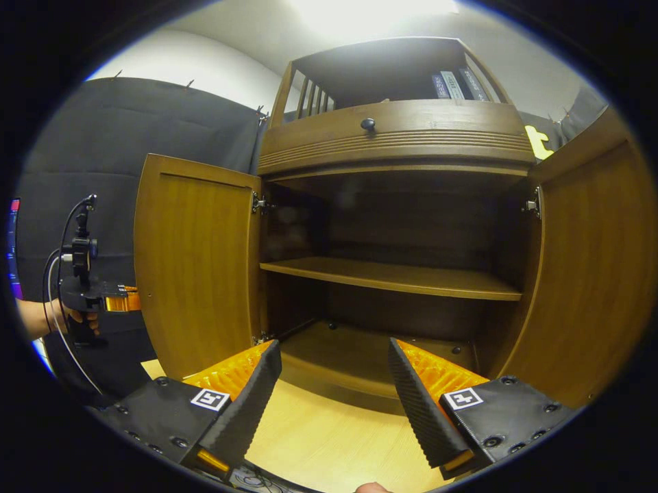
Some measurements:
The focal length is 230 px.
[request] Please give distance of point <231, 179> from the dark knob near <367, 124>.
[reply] approx. 28.6cm
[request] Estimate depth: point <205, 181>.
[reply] approx. 35.7cm
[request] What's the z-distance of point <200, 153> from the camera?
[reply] approx. 92.6cm
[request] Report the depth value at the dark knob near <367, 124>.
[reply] approx. 31.6cm
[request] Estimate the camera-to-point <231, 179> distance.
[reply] approx. 39.6cm
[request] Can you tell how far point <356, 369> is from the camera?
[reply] approx. 45.7cm
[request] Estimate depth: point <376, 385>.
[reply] approx. 37.8cm
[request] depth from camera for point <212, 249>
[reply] approx. 39.5cm
